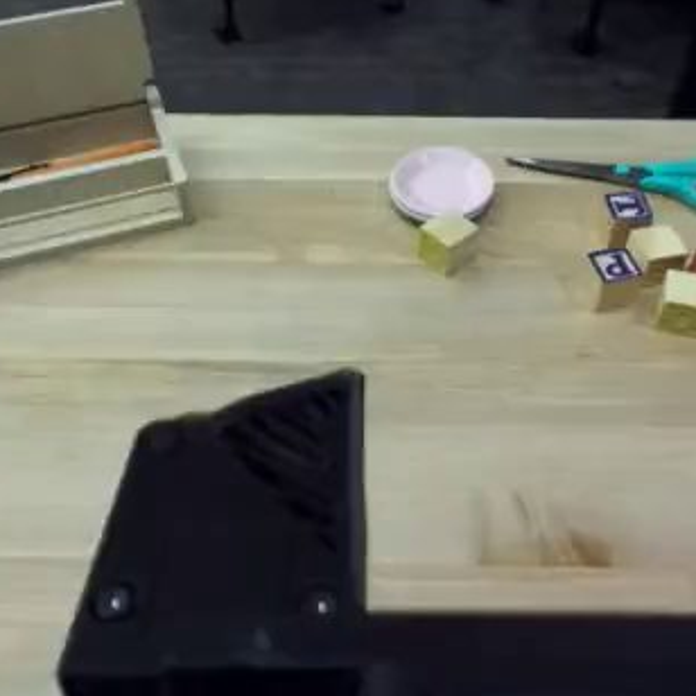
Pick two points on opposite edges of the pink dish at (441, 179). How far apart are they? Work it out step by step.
Physical size ≈ 7.9 cm
Edge pixels: (389, 187), (490, 178)
Size in pixels = sqrt((490 - 389)^2 + (187 - 178)^2) = 101 px
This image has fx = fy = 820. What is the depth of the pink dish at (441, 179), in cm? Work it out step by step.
Depth = focal length * physical size / size in pixels = 820 * 7.9 / 101 = 64.1 cm
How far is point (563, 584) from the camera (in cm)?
44.5
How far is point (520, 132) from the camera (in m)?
0.705
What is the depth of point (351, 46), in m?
2.496
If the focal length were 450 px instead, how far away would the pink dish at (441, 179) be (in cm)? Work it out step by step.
Depth = focal length * physical size / size in pixels = 450 * 7.9 / 101 = 35.2 cm
